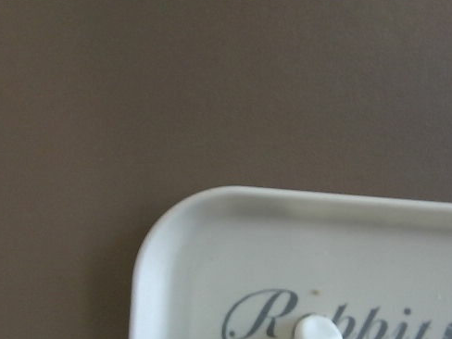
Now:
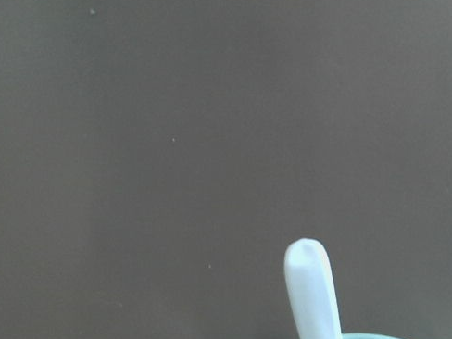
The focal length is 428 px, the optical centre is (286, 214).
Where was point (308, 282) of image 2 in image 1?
out of view
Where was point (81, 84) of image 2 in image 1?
out of view
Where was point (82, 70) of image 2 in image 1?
out of view
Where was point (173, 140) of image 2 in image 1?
out of view
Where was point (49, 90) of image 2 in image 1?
out of view
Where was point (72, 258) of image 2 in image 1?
out of view
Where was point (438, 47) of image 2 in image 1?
out of view
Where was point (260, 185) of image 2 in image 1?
out of view
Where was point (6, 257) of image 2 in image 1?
out of view
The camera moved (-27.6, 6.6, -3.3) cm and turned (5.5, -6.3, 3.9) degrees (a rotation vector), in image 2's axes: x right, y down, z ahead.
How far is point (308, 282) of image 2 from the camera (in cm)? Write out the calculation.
Match in image 1: out of view, so can't triangulate
Estimated depth ≈ 22.8 cm
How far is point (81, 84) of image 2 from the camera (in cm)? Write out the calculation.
Match in image 1: out of view, so can't triangulate
Estimated depth ≈ 25.7 cm
